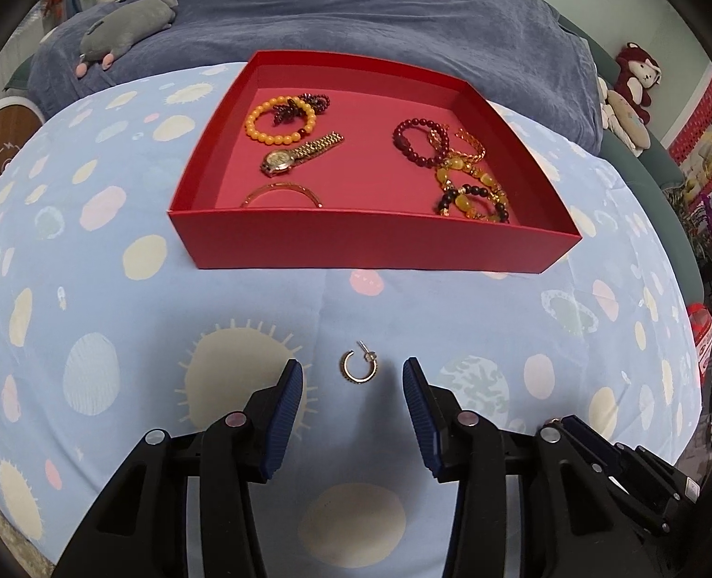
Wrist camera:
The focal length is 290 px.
- Could you estimate how far pixel (420, 311) is from the camera (cm)?
- 15.6 cm
- Is the camera closer to pixel (180, 171) than to pixel (366, 419)?
- No
- Judging by depth only, is pixel (318, 215) nearer to the viewer than pixel (400, 271)?
- Yes
- Tell me the distance between the camera and pixel (482, 375). (Unit: cm)
- 14.4 cm
